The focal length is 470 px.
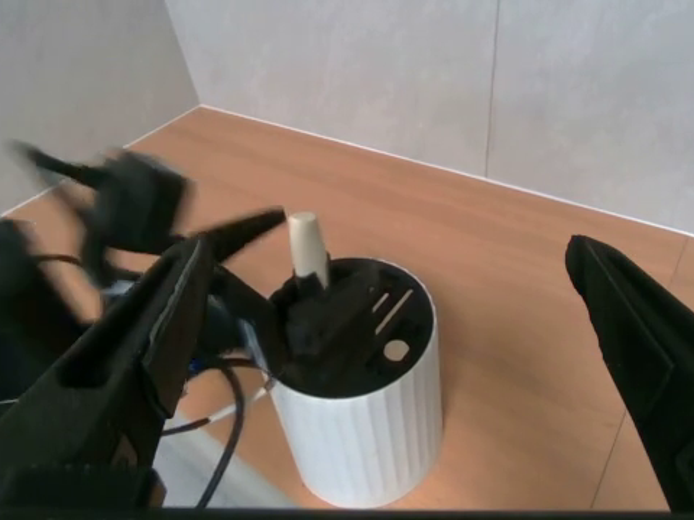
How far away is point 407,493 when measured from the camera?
0.456m

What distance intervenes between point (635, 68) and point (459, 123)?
260 millimetres

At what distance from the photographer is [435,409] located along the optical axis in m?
0.425

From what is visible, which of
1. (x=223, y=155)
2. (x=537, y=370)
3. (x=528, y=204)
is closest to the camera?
(x=537, y=370)

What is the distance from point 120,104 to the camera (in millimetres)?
1026

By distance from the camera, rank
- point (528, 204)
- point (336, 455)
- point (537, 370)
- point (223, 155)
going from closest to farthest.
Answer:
1. point (336, 455)
2. point (537, 370)
3. point (528, 204)
4. point (223, 155)

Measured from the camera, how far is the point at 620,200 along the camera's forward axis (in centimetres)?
66.2

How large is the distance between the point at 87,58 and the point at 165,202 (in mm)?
900

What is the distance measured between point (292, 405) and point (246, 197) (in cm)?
61.6

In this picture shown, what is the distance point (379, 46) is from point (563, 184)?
36.3cm

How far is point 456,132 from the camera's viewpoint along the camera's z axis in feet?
2.502

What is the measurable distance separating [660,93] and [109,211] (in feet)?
2.014

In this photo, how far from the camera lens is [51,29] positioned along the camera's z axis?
0.890m

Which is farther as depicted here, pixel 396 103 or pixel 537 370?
pixel 396 103

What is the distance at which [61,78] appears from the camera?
3.045ft

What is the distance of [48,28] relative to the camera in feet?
2.910

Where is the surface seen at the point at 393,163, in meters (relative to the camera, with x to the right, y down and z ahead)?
(0.089, -0.184, 0.893)

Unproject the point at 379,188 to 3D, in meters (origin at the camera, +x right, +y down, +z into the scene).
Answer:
(0.059, -0.133, 0.867)

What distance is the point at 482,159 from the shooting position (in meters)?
0.765

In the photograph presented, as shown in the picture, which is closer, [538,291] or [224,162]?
[538,291]

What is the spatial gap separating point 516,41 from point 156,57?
31.62 inches

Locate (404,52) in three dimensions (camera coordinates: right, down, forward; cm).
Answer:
(8.9, -32.7, 73.1)

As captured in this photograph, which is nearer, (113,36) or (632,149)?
(632,149)
